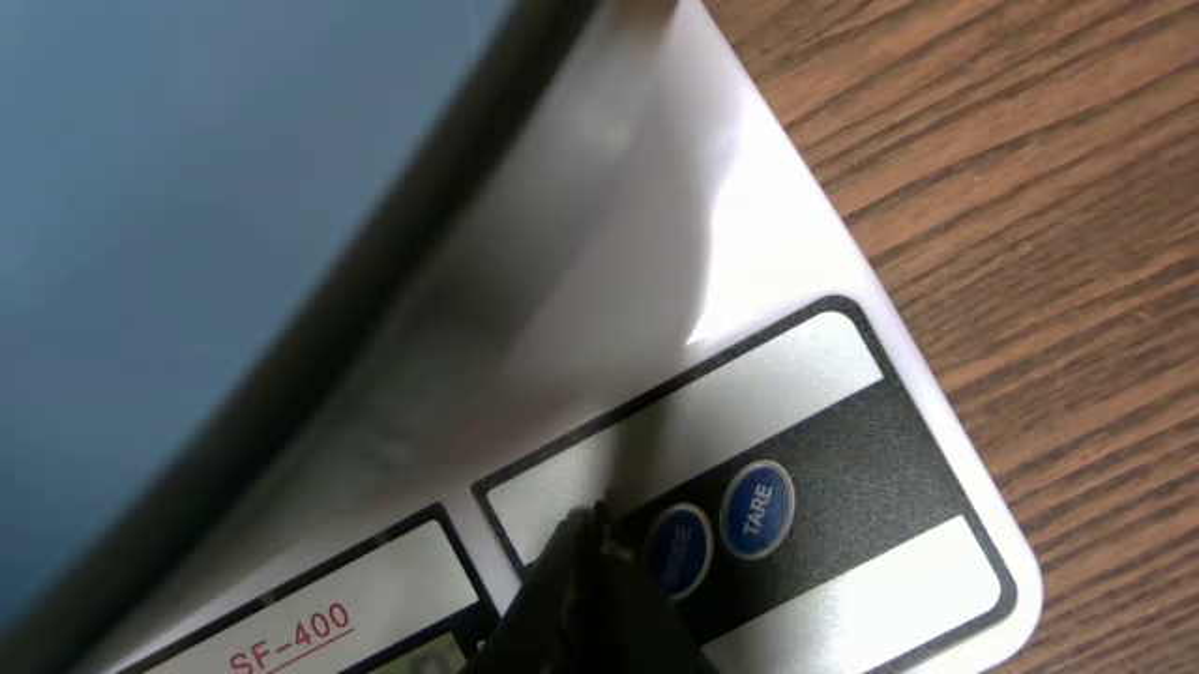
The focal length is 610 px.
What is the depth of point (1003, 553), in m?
0.092
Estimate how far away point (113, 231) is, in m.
0.094
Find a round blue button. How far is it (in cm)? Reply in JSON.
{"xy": [759, 497], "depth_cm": 9.6}
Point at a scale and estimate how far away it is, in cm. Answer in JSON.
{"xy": [643, 352], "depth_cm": 10.0}
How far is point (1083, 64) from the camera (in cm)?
11.6
